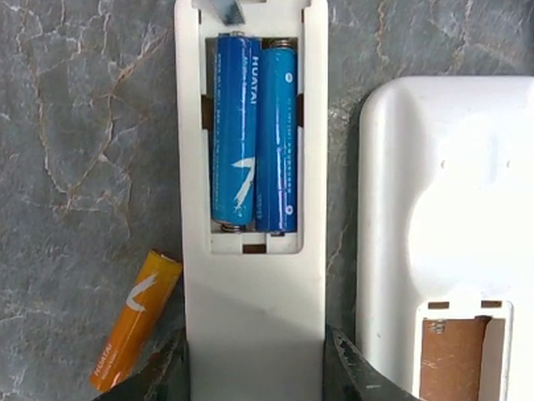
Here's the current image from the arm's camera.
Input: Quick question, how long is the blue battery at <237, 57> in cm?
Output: That's around 4.4 cm.
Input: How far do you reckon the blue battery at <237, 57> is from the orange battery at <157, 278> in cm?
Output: About 5.9 cm.
